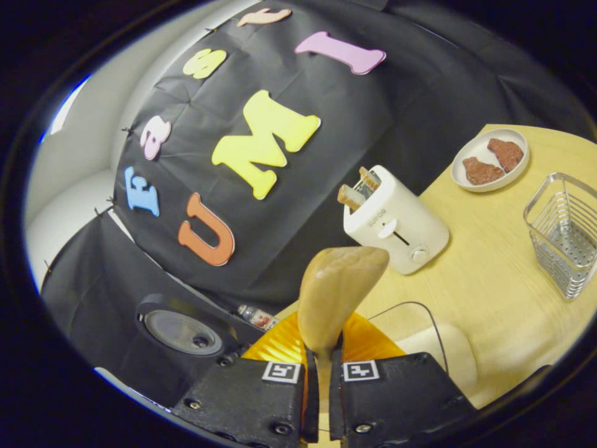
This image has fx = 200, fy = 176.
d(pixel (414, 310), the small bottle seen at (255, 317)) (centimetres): 45.3
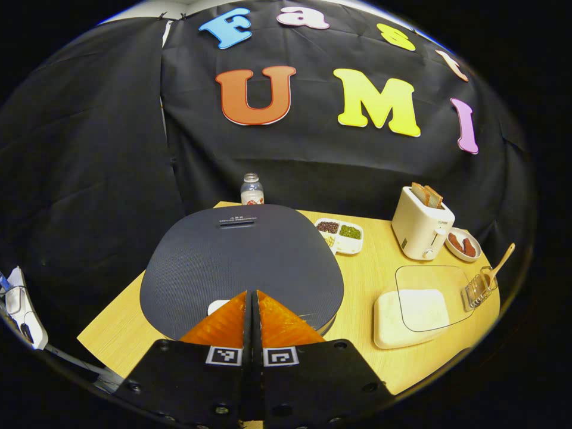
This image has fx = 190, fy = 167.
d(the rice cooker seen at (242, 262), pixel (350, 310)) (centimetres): 25.8
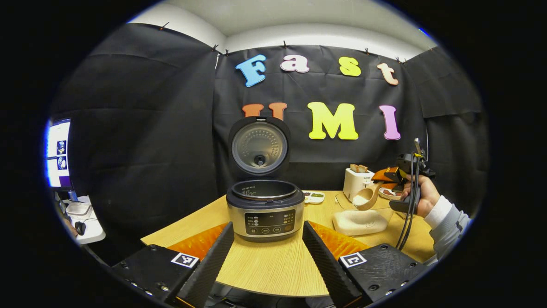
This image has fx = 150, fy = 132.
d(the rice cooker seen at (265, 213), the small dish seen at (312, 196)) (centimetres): 44.6
